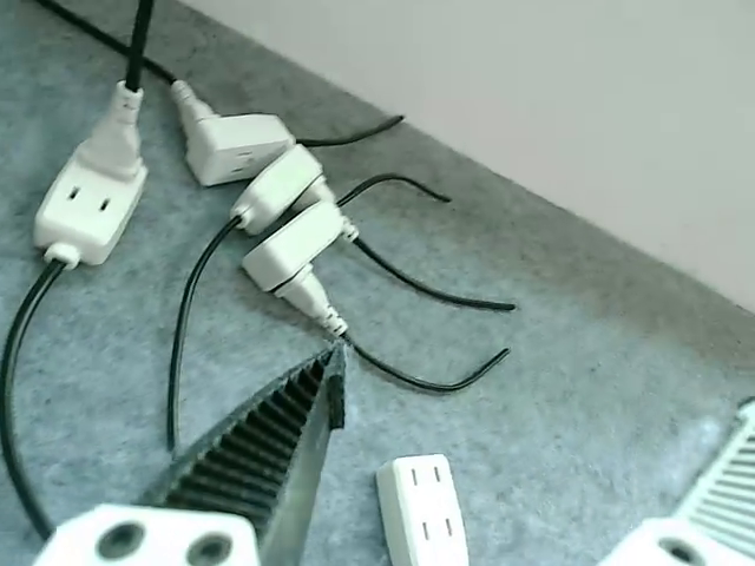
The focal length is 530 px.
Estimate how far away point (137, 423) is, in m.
0.21
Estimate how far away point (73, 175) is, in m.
0.22
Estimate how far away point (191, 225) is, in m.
0.27
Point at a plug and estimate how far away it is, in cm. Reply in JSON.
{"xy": [229, 147], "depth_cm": 26.7}
